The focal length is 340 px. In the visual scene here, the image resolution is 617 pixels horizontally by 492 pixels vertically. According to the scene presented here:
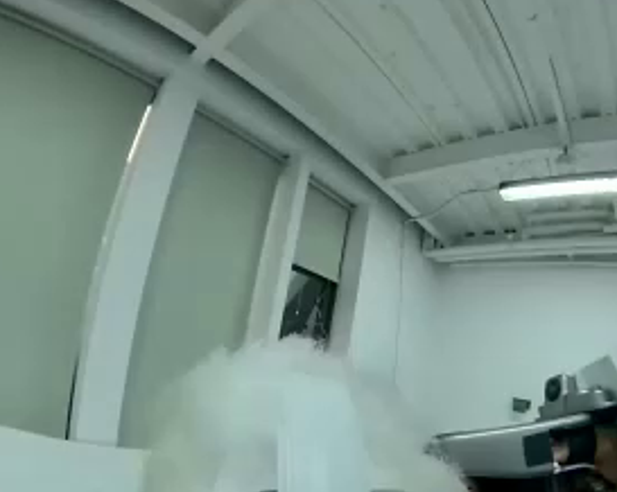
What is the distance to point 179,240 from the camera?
1871 millimetres

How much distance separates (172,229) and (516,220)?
10.316 ft

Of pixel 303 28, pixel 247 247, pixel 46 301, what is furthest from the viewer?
pixel 247 247

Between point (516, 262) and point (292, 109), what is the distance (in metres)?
2.655

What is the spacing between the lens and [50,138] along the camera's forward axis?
1.430 metres

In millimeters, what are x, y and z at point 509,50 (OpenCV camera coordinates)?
(1038, -1085, 1638)

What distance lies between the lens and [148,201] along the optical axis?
1633mm

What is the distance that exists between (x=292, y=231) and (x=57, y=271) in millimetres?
1373

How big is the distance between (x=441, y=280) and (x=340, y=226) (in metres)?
1.505

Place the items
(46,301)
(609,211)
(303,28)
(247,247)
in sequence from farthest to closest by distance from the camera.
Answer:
(609,211), (247,247), (303,28), (46,301)

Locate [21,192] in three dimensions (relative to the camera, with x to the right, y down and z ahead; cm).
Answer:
(-127.3, -30.3, 131.3)

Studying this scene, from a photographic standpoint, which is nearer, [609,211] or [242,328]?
[242,328]

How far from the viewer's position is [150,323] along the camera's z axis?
1678mm

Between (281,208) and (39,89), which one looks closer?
(39,89)

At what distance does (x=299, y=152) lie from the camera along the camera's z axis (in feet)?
7.900

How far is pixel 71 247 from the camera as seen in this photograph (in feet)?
4.762

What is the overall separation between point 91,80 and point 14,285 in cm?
108.8

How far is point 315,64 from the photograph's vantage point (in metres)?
2.048

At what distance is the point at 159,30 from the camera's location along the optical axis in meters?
1.729

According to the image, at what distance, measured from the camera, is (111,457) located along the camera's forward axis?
3.982ft

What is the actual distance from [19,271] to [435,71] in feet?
7.767

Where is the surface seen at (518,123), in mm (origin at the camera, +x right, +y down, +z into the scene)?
(1355, -864, 2083)

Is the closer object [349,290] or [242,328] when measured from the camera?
[242,328]
